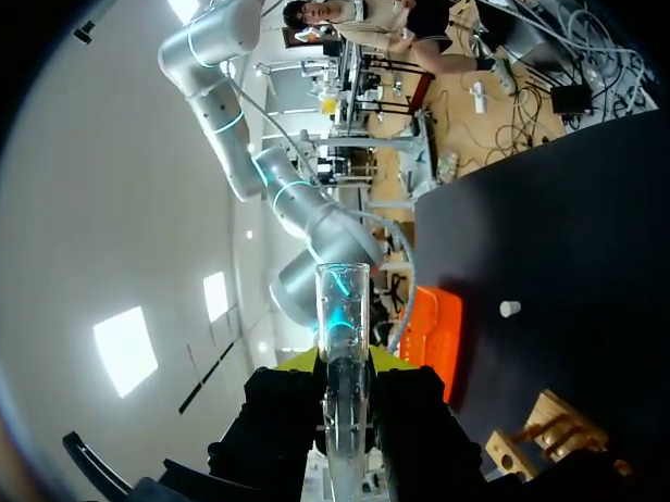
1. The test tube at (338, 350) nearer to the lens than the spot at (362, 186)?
yes
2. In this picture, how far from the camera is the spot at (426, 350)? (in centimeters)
approximately 37.7 cm
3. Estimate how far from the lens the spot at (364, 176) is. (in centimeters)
approximately 459.7 cm
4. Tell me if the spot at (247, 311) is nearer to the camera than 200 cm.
no
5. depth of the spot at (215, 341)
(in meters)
approximately 2.700 m
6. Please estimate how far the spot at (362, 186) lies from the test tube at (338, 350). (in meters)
approximately 5.035 m
